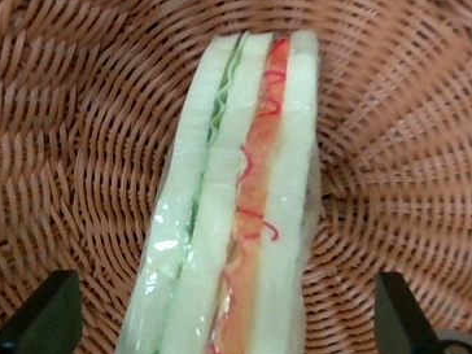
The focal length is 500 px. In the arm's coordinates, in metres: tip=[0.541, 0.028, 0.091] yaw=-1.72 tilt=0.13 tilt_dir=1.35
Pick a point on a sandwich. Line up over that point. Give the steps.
Sandwich: at (241, 228)
Where the gripper would land: (232, 279)
Gap right in the picture: about 0.003 m
Gap up in the picture: about 0.017 m
Picture right, in the arm's axes = (cos(yaw), sin(yaw)) = (cos(-1.72), sin(-1.72)) = (-0.149, -0.989)
Picture up, in the arm's axes = (-sin(yaw), cos(yaw)) = (0.989, -0.149)
Move = gap right * picture right + gap up * picture up = 0.003 * (-0.149, -0.989) + 0.017 * (0.989, -0.149) = (0.016, -0.005) m
New position = tip + move = (0.541, 0.028) + (0.016, -0.005) = (0.557, 0.023) m
Distance to move = sqrt(0.016^2 + (-0.005)^2) = 0.017 m
Lined up to begin with (within 0.02 m)? 0.017 < 0.02, so yes
